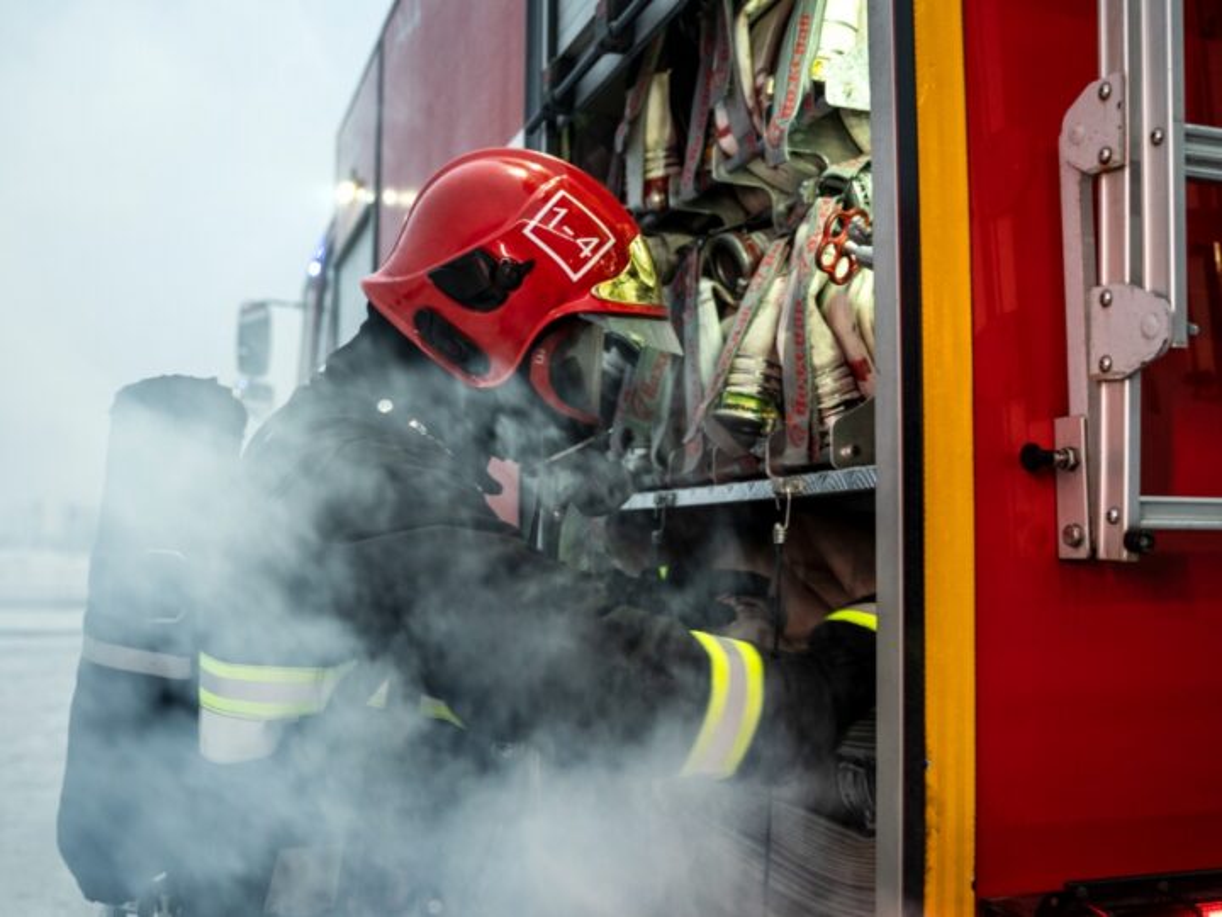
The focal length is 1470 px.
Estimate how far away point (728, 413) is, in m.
1.834
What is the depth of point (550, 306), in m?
1.639
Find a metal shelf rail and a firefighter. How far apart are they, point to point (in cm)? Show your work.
Metal shelf rail: at (762, 489), depth ≈ 169.9 cm
Firefighter: at (437, 551), depth ≈ 135.3 cm
Gap in the image plane ≈ 33.8 cm
Depth gap = 169.9 − 135.3 = 34.6 cm
Distance = √(gap in the image plane² + depth gap²) = √(33.8² + 34.6²) = 48.4 cm
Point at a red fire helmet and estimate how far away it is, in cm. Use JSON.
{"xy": [515, 262], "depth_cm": 162.4}
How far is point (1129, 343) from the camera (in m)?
1.175
